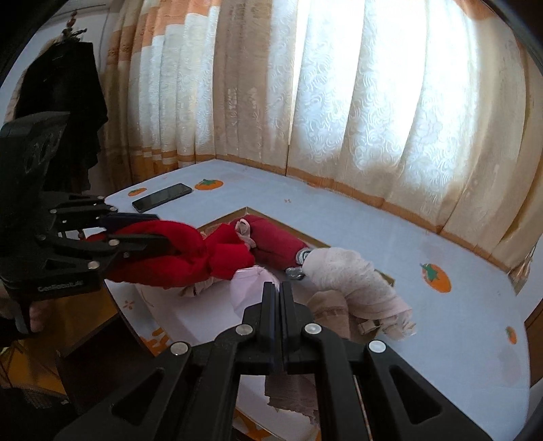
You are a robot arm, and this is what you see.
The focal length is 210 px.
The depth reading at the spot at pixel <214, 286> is 270mm.
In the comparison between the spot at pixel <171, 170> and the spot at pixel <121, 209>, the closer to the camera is the spot at pixel <121, 209>.
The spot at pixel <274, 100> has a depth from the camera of 513mm.
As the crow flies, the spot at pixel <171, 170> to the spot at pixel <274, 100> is 622mm.
